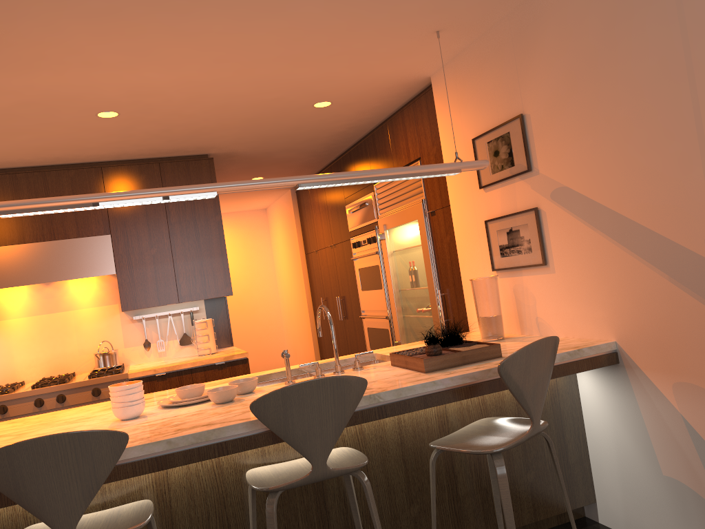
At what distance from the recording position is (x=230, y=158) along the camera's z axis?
5.49 m

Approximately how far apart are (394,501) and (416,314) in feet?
7.35

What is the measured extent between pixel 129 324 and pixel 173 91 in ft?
7.73

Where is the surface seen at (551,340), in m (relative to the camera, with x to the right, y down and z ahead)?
(0.73, 0.28, 2.25)

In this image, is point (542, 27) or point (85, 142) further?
point (85, 142)

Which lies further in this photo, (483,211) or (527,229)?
(483,211)

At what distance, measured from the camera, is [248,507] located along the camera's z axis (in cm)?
245

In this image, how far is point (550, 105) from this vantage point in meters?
2.93

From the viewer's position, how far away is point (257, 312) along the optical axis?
9.04 m

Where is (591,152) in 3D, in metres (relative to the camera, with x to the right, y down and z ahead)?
(1.06, -0.50, 2.71)

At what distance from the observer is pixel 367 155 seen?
5.28 metres

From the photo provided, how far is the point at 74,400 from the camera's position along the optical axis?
438 centimetres

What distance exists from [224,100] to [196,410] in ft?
6.89

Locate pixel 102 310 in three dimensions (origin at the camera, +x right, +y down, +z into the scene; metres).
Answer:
(-2.08, 0.39, 5.09)

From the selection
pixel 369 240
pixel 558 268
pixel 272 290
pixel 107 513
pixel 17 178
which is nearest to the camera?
pixel 107 513

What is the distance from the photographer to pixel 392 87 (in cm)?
410

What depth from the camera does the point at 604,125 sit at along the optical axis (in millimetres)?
2618

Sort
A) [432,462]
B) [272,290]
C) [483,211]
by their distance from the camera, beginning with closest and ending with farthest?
[432,462], [483,211], [272,290]

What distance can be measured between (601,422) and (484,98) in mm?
1825

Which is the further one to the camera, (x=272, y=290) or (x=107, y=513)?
(x=272, y=290)

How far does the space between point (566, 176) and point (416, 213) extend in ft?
5.54

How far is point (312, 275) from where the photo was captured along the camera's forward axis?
747cm

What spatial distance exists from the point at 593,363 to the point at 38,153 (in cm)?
396
